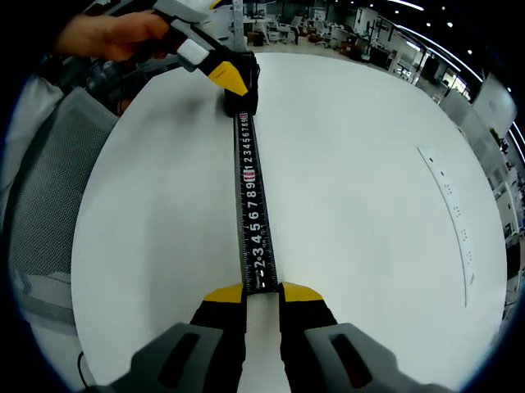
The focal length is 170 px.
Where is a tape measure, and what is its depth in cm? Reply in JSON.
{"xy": [257, 262], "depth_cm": 11.9}
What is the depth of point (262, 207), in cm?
14.2
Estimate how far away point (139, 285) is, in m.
0.119
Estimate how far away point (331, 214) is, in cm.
15.5
